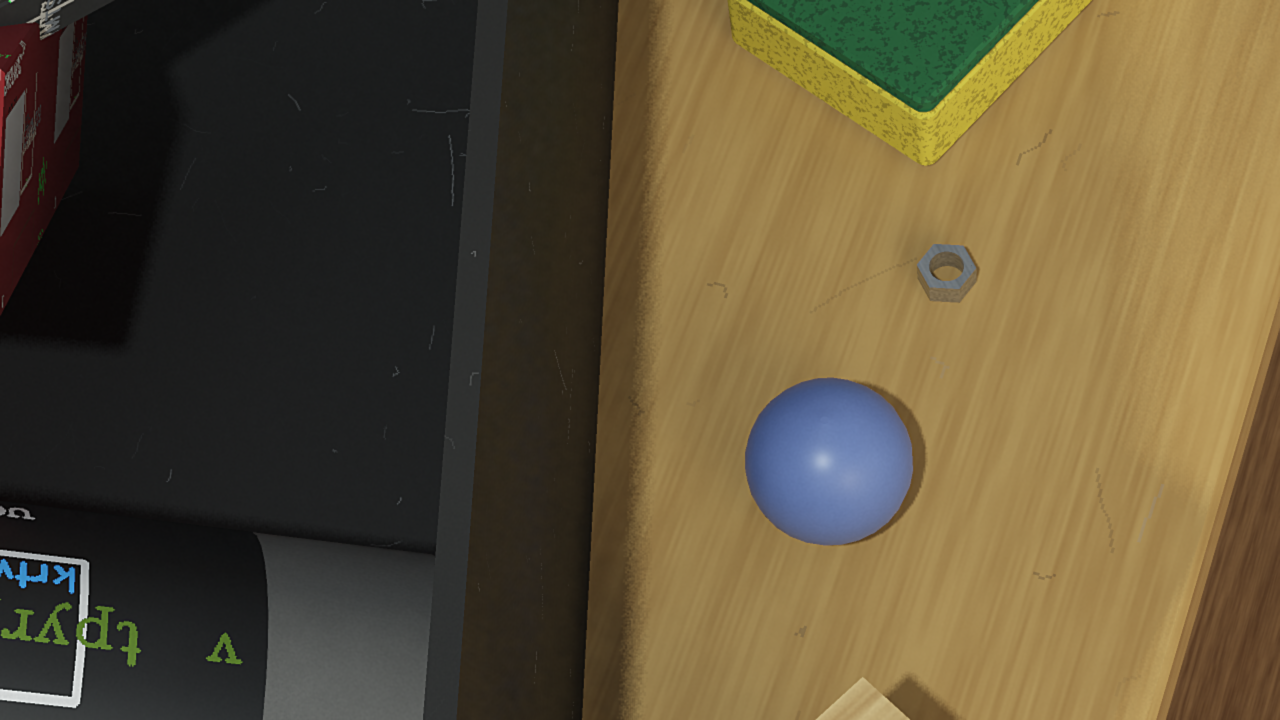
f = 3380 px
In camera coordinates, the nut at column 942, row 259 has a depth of eight hundred forty-six millimetres.
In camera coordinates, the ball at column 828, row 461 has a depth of seven hundred eighty-one millimetres.
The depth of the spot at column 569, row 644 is seven hundred seventy-four millimetres.
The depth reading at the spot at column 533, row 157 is seven hundred twenty-seven millimetres.
